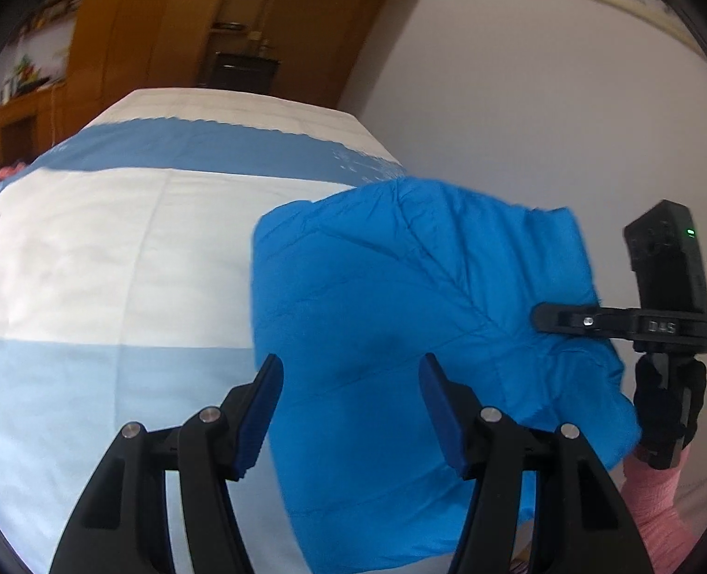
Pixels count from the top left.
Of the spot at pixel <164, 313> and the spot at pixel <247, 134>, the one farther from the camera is the spot at pixel <247, 134>.
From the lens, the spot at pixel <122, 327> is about 19.8 cm away.
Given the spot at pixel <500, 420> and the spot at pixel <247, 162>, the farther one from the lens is the spot at pixel <247, 162>.
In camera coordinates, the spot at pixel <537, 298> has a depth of 17.7 cm.
